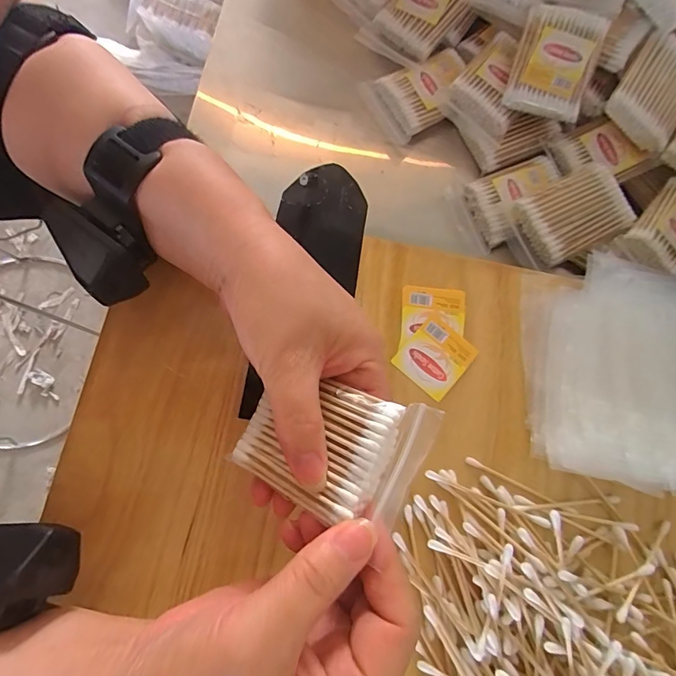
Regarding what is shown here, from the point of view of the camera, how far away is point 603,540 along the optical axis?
0.251 meters

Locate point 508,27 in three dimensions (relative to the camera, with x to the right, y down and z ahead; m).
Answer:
(0.140, -0.255, 0.350)

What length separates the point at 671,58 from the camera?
321 millimetres

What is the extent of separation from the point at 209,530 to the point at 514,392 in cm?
20.6

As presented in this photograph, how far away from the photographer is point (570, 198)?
326mm

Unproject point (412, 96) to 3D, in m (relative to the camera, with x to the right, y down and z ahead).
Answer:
(0.063, -0.204, 0.360)

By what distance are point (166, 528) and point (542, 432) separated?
232 mm

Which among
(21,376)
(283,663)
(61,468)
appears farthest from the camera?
(21,376)

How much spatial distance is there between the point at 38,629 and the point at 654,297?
0.371m

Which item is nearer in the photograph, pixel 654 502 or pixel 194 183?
pixel 194 183

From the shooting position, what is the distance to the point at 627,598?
0.754 feet

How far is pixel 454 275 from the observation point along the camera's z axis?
0.288 m

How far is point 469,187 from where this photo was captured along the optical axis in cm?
34.6

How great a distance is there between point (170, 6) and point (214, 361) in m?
0.854

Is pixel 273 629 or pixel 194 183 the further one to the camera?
pixel 194 183

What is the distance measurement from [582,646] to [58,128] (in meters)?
0.388

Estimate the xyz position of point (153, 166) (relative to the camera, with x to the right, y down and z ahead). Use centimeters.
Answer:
(-9.5, -8.8, 21.9)

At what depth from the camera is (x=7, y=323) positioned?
0.772 m

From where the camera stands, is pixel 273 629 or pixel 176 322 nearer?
pixel 273 629

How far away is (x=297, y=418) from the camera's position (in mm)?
183

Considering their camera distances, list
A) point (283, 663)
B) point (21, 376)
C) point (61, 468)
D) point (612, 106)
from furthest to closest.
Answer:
point (21, 376)
point (612, 106)
point (61, 468)
point (283, 663)

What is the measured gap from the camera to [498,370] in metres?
0.278

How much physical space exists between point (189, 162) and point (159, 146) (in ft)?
0.058
